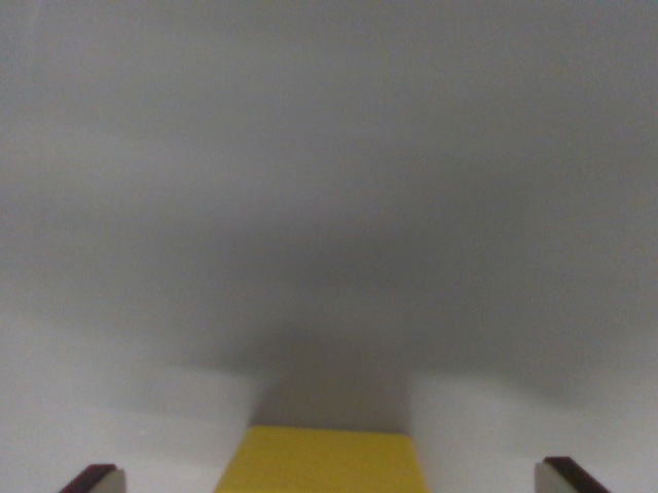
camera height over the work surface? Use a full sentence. The lens's height over the work surface is 16.3 centimeters.
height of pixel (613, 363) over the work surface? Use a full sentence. Pixel (613, 363) is 0.0 centimeters above the work surface.
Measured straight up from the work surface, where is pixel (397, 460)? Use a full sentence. Relative to the work surface, the height of pixel (397, 460) is 1.9 centimeters.
